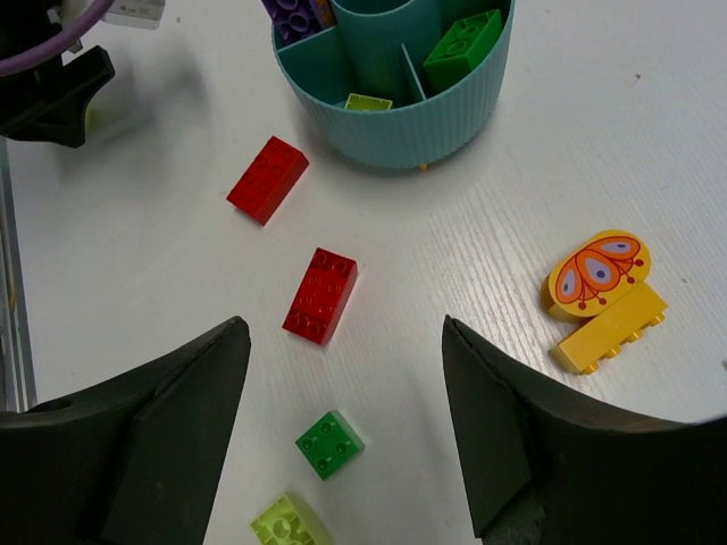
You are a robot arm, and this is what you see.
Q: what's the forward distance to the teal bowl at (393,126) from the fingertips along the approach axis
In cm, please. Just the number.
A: 15.4
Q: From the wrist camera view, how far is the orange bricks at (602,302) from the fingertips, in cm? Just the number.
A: 18.5
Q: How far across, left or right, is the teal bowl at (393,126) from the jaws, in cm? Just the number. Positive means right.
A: 2.3
